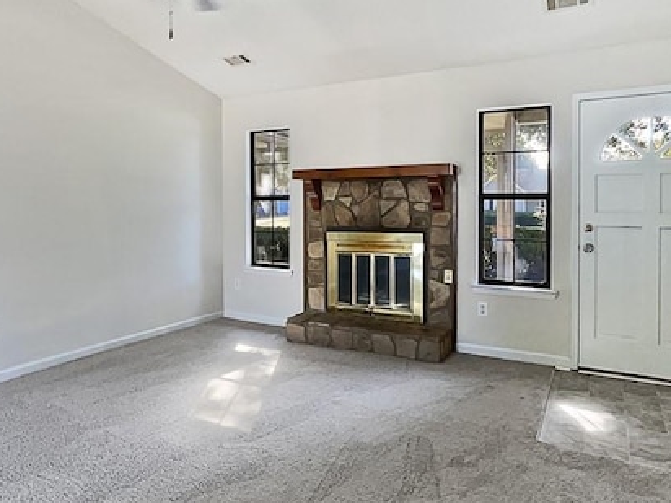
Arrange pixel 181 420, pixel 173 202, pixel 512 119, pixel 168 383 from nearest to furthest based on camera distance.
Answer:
pixel 181 420 < pixel 168 383 < pixel 512 119 < pixel 173 202

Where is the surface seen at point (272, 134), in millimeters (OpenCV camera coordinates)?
(-675, -1233, 6262)

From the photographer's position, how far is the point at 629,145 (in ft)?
14.2

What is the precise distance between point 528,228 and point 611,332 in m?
1.03

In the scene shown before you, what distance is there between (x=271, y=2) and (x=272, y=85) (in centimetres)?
157

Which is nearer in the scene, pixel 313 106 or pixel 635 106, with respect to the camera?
pixel 635 106

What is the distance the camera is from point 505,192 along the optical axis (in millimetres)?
4892

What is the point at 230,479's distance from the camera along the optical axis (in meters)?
2.56

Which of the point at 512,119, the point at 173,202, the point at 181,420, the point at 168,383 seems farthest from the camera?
the point at 173,202

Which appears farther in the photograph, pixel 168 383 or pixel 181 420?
pixel 168 383

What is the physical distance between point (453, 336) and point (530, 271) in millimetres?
843

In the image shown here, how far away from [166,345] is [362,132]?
270cm

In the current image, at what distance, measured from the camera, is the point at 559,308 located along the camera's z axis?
4604 millimetres

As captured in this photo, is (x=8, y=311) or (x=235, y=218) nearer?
(x=8, y=311)

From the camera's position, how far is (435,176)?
499 centimetres

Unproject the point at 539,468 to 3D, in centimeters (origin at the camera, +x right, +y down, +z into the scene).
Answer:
(98, 104, 272)

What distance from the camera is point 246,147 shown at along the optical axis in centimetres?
635

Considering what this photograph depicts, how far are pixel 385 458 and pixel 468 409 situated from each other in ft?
3.09

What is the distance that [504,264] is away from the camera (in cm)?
495

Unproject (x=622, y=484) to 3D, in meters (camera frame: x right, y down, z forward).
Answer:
(1.30, 1.05, 2.57)

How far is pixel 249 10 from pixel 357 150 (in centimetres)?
162

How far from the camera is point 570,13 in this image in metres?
4.05

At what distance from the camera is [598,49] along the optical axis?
14.7 ft
